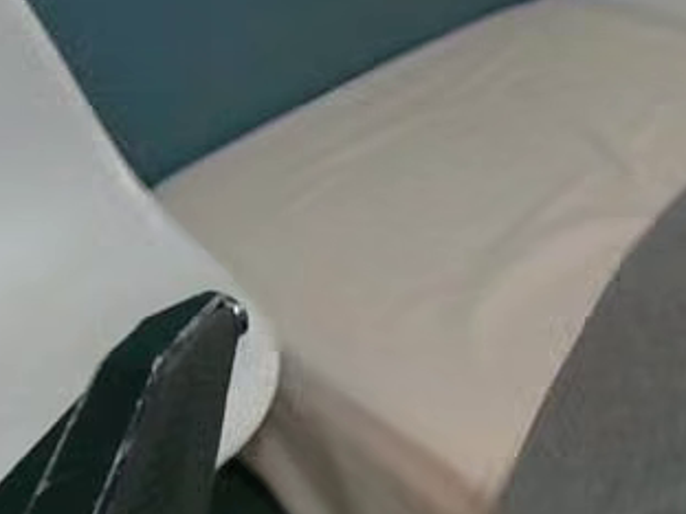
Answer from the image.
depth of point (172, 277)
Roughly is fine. 809 mm
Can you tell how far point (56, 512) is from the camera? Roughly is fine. 76 mm
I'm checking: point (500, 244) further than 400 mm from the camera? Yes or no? yes
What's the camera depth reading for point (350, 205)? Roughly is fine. 918 mm
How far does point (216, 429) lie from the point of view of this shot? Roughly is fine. 108 mm
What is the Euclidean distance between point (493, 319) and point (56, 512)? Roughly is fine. 734 mm
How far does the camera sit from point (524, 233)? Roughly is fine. 872 mm
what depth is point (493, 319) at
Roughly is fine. 792 mm
